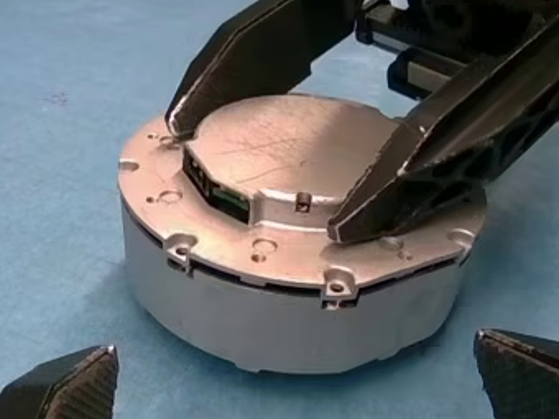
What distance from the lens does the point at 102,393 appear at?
96 millimetres

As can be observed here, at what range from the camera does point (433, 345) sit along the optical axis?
0.529 ft

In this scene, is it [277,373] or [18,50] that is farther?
[18,50]

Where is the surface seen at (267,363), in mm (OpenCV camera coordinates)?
(-3, 34, 138)

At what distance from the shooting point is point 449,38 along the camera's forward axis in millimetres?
179

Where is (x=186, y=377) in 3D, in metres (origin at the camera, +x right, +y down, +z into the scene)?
(-0.021, 0.039, 0.146)

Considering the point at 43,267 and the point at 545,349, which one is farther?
the point at 43,267

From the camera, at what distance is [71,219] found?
190 millimetres

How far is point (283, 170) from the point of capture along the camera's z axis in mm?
147

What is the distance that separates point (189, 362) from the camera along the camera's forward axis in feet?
0.489

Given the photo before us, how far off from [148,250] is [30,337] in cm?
4.0

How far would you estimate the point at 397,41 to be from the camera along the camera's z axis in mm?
194

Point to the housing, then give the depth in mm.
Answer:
(293,258), 131 mm

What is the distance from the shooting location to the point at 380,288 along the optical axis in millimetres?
130

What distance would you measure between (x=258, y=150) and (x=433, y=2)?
0.064m

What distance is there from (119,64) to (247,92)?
0.117 m
